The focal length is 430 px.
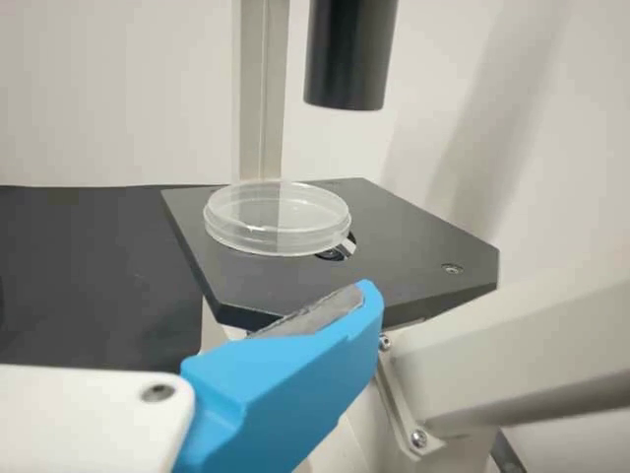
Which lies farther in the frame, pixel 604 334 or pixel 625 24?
pixel 625 24

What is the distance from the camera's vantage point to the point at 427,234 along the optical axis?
0.278 m

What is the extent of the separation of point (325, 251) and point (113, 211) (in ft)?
1.972

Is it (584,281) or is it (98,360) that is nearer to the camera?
(584,281)

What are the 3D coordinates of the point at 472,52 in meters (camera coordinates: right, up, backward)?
(0.124, 0.145, -0.343)

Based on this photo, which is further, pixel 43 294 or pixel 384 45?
pixel 43 294

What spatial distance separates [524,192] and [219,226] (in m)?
0.208

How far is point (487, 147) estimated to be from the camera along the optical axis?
1.083 feet

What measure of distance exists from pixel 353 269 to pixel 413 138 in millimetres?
243

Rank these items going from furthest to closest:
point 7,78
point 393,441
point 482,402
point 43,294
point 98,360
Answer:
point 7,78, point 43,294, point 98,360, point 393,441, point 482,402

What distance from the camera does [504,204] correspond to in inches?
12.43

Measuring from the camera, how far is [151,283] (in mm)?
537

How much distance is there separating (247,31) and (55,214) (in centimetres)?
53.5

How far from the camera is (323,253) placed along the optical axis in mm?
243

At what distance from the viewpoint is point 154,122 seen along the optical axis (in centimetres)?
81.1

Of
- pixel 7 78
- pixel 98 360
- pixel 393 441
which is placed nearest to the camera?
pixel 393 441

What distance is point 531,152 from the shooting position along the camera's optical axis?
292mm

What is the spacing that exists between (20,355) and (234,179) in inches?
10.37

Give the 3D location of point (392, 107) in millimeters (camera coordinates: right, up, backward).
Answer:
(83, 137, -464)

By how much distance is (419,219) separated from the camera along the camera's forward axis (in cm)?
30.1

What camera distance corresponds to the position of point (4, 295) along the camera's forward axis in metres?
0.488

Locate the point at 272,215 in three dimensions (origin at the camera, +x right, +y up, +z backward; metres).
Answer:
(-0.027, 0.012, -0.263)

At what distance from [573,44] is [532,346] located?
0.217 m
